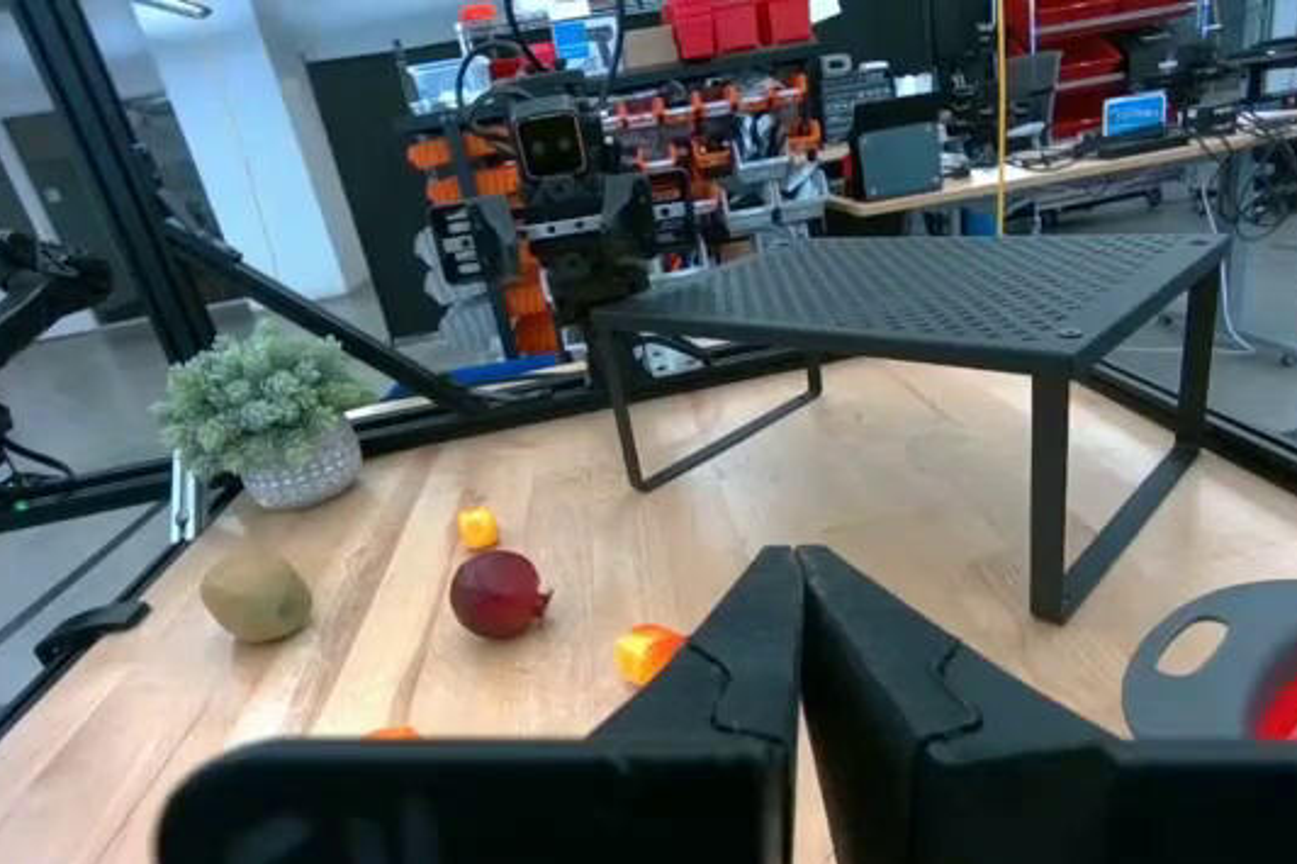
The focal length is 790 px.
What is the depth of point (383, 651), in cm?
44.3
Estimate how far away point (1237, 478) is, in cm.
46.1
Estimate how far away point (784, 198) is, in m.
2.34
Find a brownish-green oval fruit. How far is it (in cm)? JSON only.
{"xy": [254, 585], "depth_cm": 45.6}
